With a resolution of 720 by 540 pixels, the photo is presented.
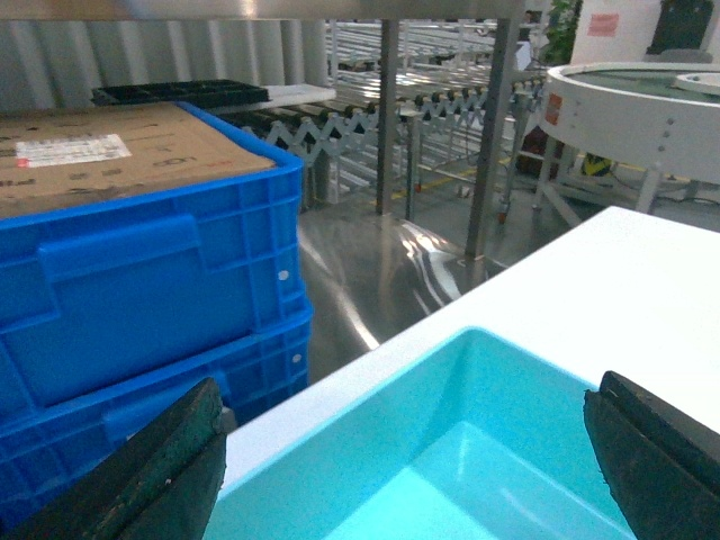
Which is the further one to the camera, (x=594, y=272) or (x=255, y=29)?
(x=255, y=29)

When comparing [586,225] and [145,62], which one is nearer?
[586,225]

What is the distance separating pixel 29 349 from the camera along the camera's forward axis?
0.334 meters

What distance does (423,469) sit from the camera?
0.366 meters

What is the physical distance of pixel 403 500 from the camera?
0.344 meters

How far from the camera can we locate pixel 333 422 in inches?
11.01

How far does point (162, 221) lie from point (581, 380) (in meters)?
0.324

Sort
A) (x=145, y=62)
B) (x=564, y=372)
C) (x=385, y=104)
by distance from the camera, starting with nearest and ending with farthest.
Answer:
(x=564, y=372) → (x=385, y=104) → (x=145, y=62)

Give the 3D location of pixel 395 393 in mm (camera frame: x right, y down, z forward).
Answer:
(18, 78, 320)

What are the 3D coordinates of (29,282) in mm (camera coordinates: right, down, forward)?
(-236, 0, 314)

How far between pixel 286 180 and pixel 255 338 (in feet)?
0.503

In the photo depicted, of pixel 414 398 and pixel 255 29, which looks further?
pixel 255 29

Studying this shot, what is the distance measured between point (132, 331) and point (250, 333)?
0.107 m

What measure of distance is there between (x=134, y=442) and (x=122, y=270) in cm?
30.4

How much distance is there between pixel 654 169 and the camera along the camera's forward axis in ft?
5.027

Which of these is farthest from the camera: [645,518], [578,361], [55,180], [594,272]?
[594,272]

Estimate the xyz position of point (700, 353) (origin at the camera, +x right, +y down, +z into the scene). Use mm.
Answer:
(365, 79, 500)

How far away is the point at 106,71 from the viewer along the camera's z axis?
1.591 metres

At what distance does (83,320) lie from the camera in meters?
0.347

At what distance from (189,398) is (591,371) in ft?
1.546

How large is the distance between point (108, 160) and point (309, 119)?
1070mm

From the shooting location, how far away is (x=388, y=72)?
1254 millimetres

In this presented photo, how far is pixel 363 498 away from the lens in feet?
1.112
